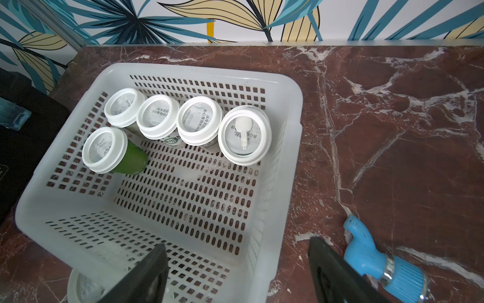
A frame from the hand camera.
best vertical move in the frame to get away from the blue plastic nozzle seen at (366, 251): up
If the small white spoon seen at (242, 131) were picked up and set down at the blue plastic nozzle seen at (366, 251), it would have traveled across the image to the right.
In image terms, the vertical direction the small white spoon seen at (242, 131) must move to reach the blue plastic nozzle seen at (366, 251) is down.
